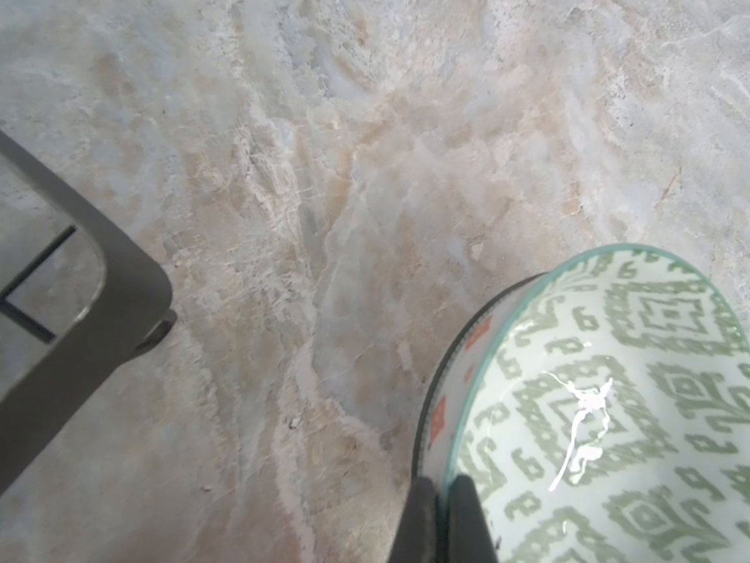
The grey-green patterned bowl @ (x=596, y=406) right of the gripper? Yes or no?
yes

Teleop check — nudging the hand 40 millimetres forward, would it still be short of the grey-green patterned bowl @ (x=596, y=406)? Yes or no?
yes

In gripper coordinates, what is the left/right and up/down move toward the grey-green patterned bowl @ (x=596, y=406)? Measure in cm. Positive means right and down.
5.7, 2.9

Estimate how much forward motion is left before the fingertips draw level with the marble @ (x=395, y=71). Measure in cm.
15.3

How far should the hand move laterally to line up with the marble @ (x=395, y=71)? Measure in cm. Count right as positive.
-1.8

